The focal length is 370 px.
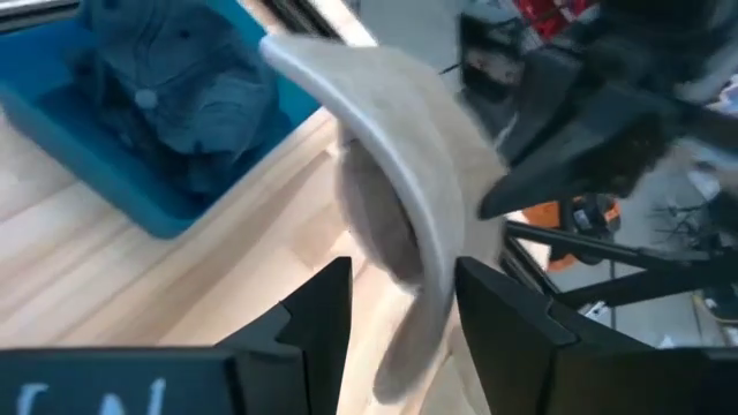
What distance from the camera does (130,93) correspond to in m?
0.310

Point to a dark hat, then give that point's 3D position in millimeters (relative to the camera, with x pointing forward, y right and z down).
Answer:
(174, 81), at (333, -177, -117)

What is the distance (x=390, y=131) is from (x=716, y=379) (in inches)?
3.34

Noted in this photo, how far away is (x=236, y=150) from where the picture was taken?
0.312m

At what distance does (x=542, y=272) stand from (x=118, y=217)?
0.673m

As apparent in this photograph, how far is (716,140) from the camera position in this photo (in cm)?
14.9

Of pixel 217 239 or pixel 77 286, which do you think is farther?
pixel 217 239

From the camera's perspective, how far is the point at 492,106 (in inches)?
8.73

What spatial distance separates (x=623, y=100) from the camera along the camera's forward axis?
0.152 meters

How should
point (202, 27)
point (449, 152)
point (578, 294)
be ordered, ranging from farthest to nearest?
point (578, 294) → point (202, 27) → point (449, 152)

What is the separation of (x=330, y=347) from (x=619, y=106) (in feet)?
0.501

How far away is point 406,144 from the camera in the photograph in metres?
0.110

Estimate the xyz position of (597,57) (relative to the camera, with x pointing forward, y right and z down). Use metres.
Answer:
(0.171, 0.104, -0.071)

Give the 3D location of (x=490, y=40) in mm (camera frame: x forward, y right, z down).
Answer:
(204, 65, -94)

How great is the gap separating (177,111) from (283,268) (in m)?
0.185

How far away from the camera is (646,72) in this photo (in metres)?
0.160

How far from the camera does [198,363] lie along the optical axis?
0.035 meters

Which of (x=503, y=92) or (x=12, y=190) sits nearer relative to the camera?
(x=503, y=92)
